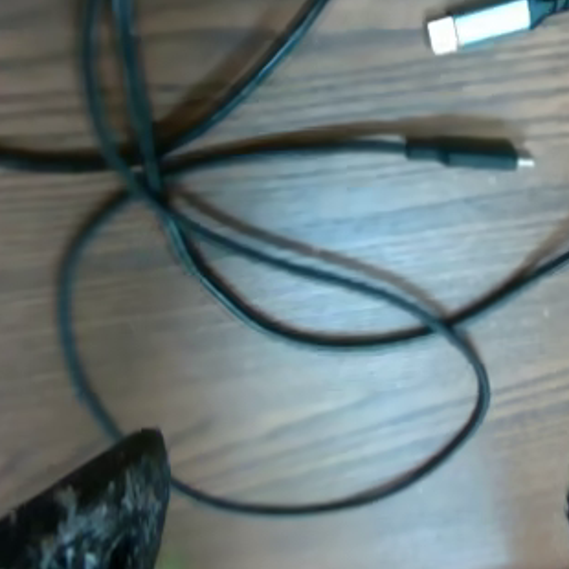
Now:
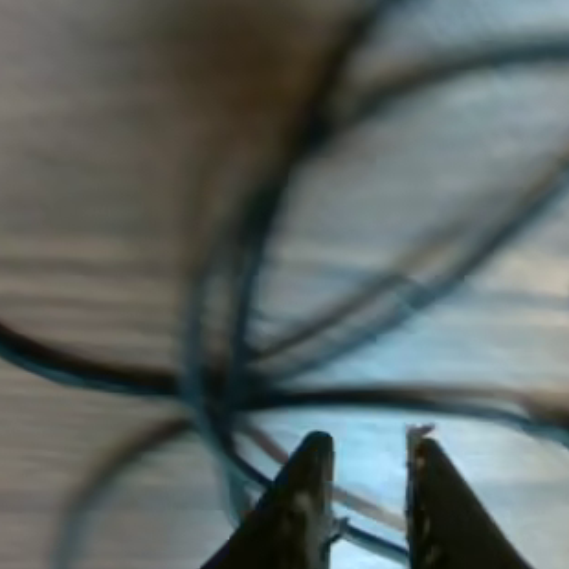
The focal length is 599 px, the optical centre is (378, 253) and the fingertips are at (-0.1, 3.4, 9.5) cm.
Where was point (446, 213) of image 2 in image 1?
out of view
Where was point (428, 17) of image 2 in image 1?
out of view
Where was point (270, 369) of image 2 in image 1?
[179, 134]
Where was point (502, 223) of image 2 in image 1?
out of view
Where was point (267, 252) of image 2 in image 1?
[143, 25]
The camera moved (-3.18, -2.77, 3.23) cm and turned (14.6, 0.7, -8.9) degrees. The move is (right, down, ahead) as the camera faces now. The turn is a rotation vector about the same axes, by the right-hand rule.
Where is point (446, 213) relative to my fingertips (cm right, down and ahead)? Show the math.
Match in image 1: out of view, so can't triangulate
Depth by eye ≈ 13.8 cm
Right of the camera = (x - centre x) × depth / focal length = (446 - 378) × 13.8 / 599 = 1.6 cm
Down from the camera = (y - centre y) × depth / focal length = (213 - 253) × 13.8 / 599 = -0.9 cm
From the fingertips = (right, down, depth) - fingertips = (1.6, -0.9, 13.8) - (-0.1, 3.4, 9.5) = (1.7, -4.3, 4.3) cm
Between the fingers? no
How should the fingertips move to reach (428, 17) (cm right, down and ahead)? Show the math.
Match in image 1: out of view, so can't triangulate
Depth by eye ≈ 12.1 cm
Right of the camera = (x - centre x) × depth / focal length = (428 - 378) × 12.1 / 599 = 1.0 cm
Down from the camera = (y - centre y) × depth / focal length = (17 - 253) × 12.1 / 599 = -4.8 cm
From the fingertips = (right, down, depth) - fingertips = (1.0, -4.8, 12.1) - (-0.1, 3.4, 9.5) = (1.1, -8.2, 2.6) cm
Between the fingers? no
